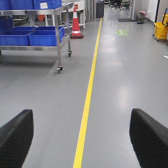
Can you tell how far pixel (151, 88) is from the camera (centimeters)?
244 cm
Depth of pixel (115, 83) from the viewer (centimeters)?
229 cm
What distance is pixel (76, 157) from the camera at (centimeters)?
127 cm
